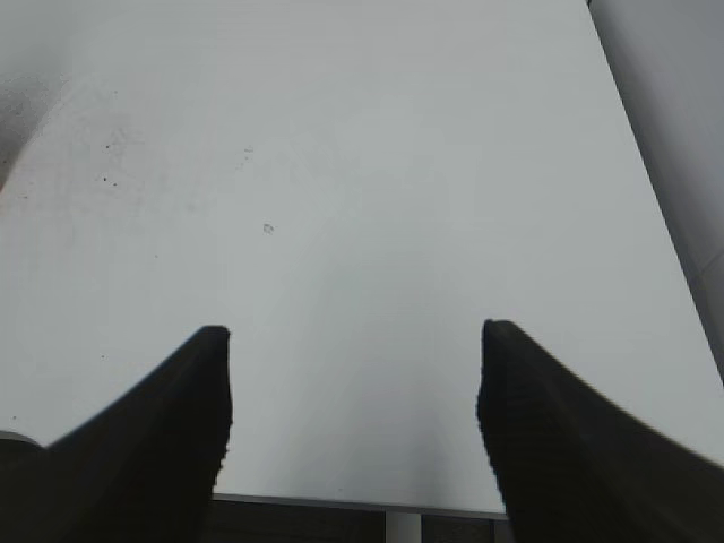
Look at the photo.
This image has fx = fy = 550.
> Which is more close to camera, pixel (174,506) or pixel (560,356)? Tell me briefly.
Pixel (174,506) is closer.
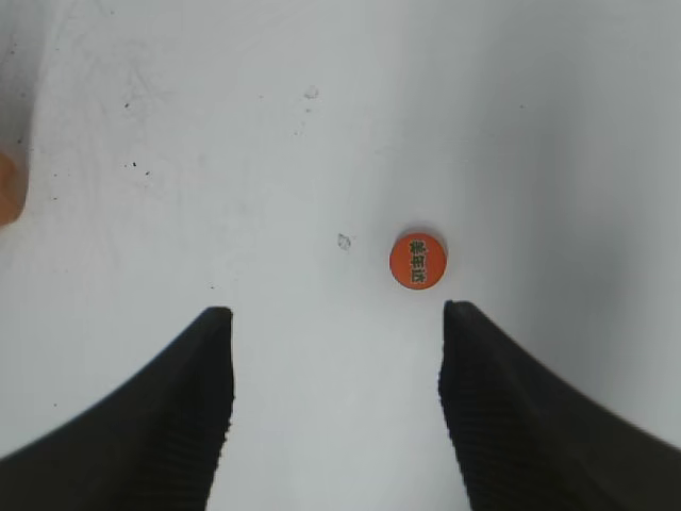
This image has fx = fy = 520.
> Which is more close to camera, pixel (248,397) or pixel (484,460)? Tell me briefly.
Pixel (484,460) is closer.
